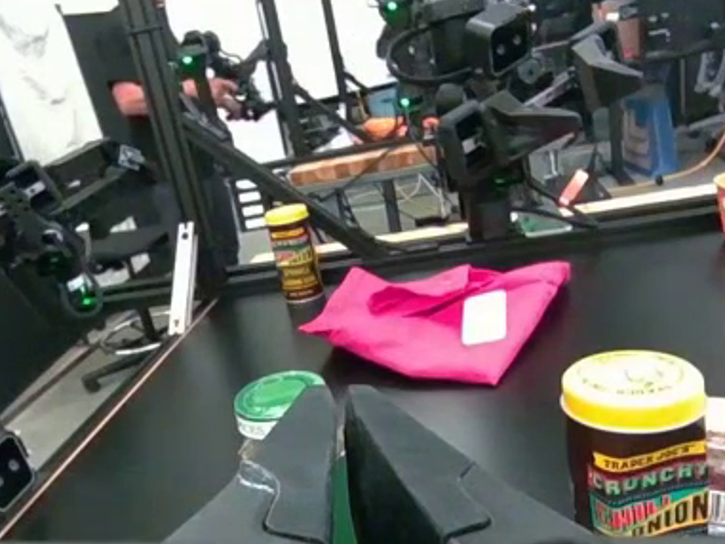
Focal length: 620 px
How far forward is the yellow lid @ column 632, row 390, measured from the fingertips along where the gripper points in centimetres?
10.5
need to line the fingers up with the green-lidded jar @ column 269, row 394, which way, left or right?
left
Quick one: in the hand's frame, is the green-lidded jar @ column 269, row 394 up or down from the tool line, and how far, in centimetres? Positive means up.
-8.1
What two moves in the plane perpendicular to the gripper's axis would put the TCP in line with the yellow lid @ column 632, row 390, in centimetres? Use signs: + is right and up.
(11.4, -5.1)
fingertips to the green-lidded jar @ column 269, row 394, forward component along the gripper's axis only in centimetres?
15.9
